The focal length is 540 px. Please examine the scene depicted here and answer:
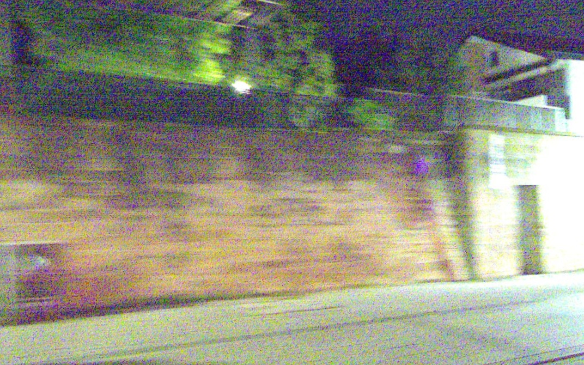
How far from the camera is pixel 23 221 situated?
281 inches

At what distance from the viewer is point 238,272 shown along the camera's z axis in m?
8.97

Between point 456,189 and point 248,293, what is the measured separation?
19.3ft

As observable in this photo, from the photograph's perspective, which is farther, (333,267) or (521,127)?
(521,127)

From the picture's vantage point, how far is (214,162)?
8956 mm

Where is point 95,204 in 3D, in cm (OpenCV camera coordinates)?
(-289, 31, 774)

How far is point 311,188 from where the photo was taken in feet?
33.1

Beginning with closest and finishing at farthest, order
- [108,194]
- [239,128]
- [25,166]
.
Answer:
[25,166], [108,194], [239,128]

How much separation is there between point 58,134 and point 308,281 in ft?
16.1

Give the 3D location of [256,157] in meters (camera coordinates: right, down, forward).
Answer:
(-0.63, -0.42, 9.45)

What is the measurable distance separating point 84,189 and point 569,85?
2828 cm

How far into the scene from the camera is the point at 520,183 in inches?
558

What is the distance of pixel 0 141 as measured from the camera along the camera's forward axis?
7.12 m

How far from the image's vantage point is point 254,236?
30.3ft

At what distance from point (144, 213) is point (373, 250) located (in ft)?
15.7

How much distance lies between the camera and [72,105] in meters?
9.50

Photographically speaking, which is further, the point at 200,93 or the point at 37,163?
the point at 200,93

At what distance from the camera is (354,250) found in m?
10.5

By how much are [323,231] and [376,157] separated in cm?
204

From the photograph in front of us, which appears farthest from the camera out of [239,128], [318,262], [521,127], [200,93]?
[521,127]

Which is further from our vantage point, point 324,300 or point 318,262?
point 318,262

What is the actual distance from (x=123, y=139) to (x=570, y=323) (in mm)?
6842

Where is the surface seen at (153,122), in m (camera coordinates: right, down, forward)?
(-2.64, -1.10, 10.10)
